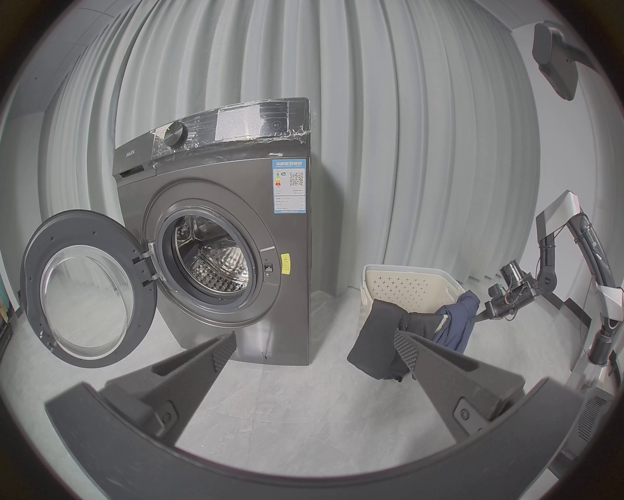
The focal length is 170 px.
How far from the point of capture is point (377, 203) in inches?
32.71

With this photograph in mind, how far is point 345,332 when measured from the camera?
76.1cm

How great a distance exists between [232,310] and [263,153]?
0.437m

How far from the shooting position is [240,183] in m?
0.325

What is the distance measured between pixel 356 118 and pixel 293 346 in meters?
1.003

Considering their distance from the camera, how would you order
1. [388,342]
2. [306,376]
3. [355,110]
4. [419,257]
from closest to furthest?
[388,342], [306,376], [355,110], [419,257]

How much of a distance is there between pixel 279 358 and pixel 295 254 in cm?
44.3

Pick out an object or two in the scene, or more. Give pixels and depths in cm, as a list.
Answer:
- washing machine (221, 259): 71.6 cm

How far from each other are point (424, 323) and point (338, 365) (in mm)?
385

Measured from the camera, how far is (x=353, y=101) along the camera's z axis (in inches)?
24.05

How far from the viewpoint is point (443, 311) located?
42.6 cm

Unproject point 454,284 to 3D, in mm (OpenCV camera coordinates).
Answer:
(555, 136, 530)

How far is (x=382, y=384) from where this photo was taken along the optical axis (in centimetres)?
50.6

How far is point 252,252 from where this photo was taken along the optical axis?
0.399m

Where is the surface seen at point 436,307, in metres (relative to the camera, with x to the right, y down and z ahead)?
(0.542, 0.253, 0.608)

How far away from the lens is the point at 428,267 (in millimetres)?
973

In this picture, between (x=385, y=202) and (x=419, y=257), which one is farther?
(x=419, y=257)

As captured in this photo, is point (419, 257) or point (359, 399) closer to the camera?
point (359, 399)
